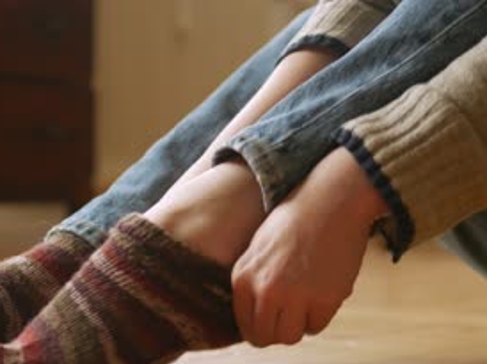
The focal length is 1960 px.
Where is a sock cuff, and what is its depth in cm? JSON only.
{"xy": [173, 253], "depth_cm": 152.5}
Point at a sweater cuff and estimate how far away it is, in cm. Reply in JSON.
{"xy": [422, 166], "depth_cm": 146.0}
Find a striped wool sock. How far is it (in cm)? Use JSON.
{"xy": [87, 329], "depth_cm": 154.9}
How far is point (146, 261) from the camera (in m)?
1.528
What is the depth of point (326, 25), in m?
1.677
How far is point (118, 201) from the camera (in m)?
1.716
